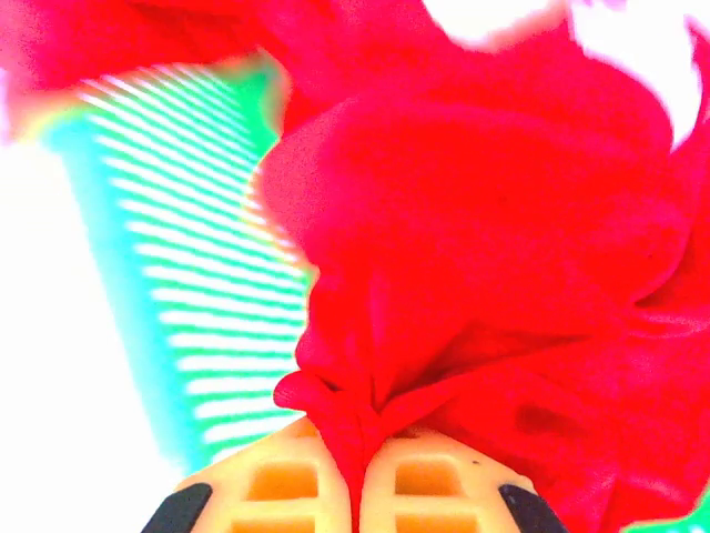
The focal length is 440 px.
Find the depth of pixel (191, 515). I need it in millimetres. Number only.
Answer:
56
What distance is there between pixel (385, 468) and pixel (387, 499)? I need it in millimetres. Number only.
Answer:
8
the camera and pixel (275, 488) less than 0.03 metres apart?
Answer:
No
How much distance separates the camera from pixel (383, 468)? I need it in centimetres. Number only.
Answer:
6.8
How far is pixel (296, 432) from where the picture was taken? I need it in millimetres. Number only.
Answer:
80
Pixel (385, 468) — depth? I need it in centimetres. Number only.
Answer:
6.8
